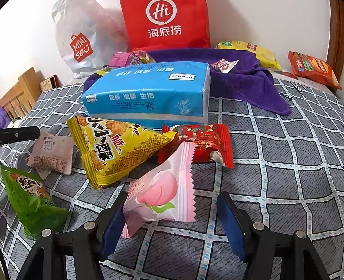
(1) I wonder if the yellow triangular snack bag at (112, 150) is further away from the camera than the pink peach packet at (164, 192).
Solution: yes
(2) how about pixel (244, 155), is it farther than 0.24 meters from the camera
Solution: no
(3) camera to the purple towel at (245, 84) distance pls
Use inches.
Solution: 7.8 inches
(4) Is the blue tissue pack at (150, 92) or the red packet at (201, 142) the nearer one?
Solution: the red packet
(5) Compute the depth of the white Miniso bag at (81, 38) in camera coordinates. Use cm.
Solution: 35.6 centimeters
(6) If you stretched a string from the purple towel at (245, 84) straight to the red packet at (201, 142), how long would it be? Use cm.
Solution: 13.3 centimeters
